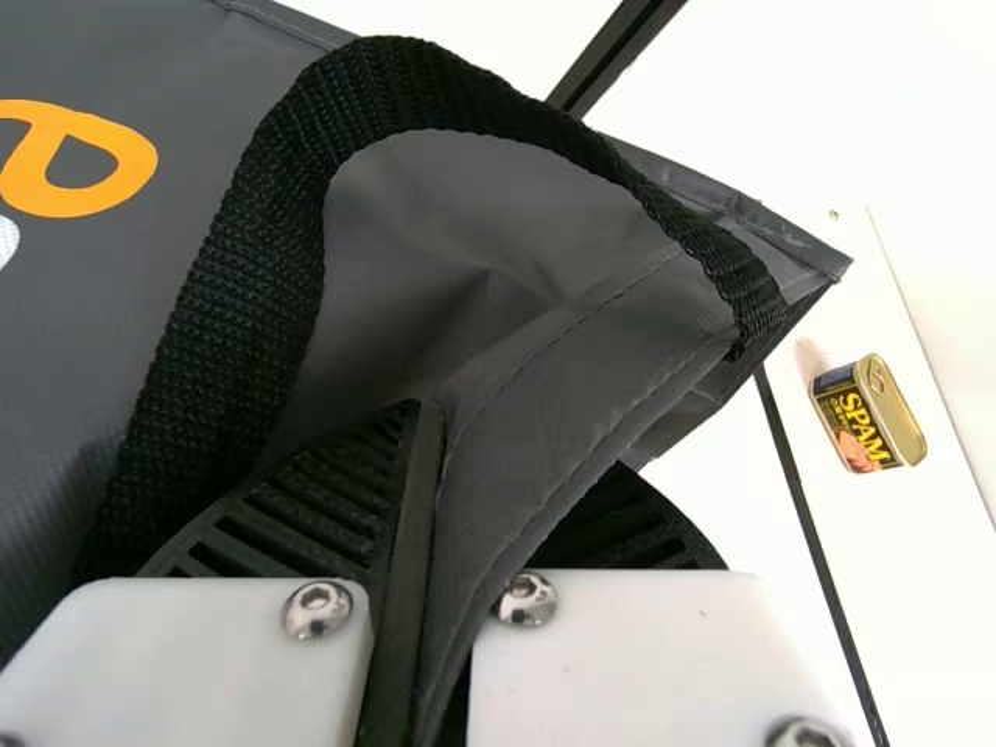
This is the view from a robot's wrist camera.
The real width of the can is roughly 0.071 metres.
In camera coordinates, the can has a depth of 0.496 metres.
